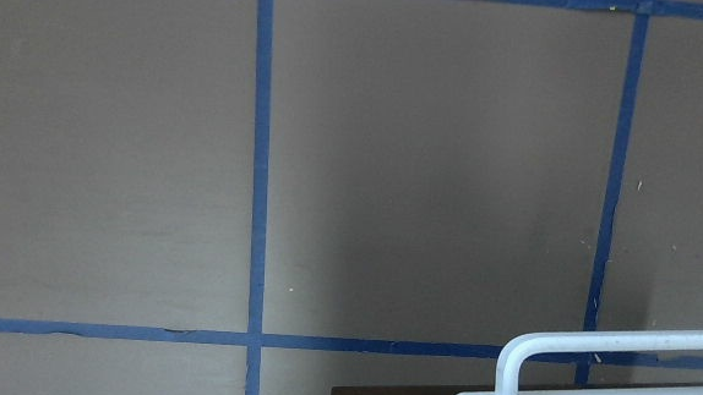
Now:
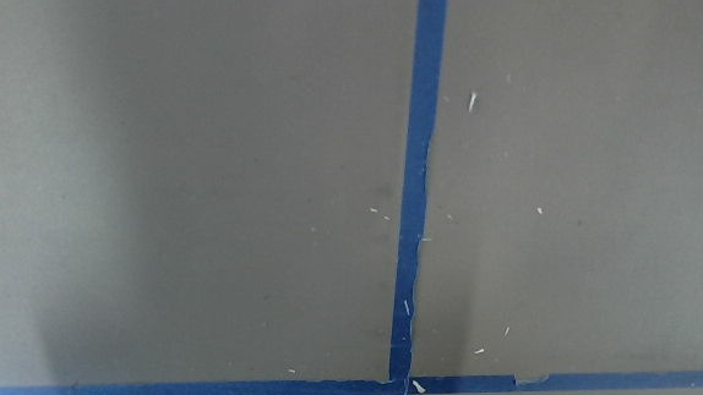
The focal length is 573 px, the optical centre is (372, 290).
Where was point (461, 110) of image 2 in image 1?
[633, 190]
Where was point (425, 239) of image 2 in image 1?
[609, 260]
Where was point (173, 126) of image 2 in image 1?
[484, 191]
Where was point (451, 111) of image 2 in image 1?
[628, 190]
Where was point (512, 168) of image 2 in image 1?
[660, 222]
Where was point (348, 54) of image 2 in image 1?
[578, 159]
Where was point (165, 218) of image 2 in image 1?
[469, 240]
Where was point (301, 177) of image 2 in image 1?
[545, 221]
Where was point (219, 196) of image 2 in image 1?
[500, 229]
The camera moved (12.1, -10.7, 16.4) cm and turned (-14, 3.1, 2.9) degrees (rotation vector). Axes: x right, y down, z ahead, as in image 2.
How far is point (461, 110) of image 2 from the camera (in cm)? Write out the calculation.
Same point in image 1: (633, 190)
Lens distortion: small
Without the rotation = (633, 190) rotated by (14, -3.1, -2.9) degrees = (606, 27)
Disparity in x = 606 − 461 = 145 px
Pixels from centre = 606 − 372 = 234 px
Depth = (focal length × move right − pixels from centre × move ahead) ÷ disparity = (573 × 12.1 − 234 × 16.4) ÷ 145 = (6933.3 − 3837.6) ÷ 145 = 3095.7 ÷ 145 = 21.3 cm
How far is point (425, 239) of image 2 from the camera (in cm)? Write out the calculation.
Same point in image 1: (609, 260)
Lens distortion: small
Without the rotation = (609, 260) rotated by (14, -3.1, -2.9) degrees = (578, 105)
Disparity in x = 578 − 425 = 153 px
Pixels from centre = 578 − 372 = 206 px
Depth = (focal length × move right − pixels from centre × move ahead) ÷ disparity = (573 × 12.1 − 206 × 16.4) ÷ 153 = (6933.3 − 3378.4) ÷ 153 = 3554.9 ÷ 153 = 23.2 cm
